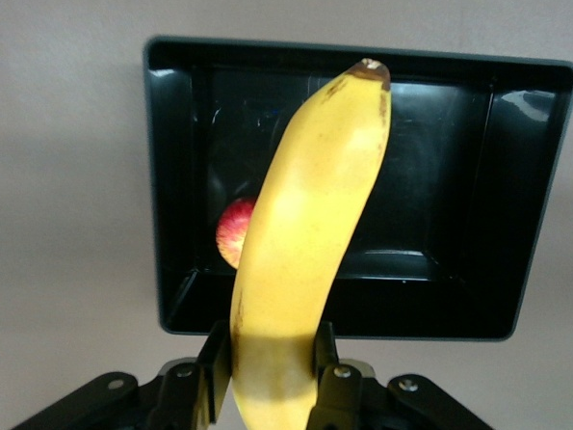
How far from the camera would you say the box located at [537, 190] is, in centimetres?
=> 30.7 centimetres.
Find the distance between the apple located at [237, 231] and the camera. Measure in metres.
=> Roughly 0.338 metres.
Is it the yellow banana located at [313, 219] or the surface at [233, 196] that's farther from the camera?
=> The surface at [233, 196] lies farther out.
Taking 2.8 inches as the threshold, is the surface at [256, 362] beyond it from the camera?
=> yes
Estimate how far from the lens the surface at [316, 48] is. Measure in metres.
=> Close to 0.259 metres.
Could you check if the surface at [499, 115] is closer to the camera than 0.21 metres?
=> no
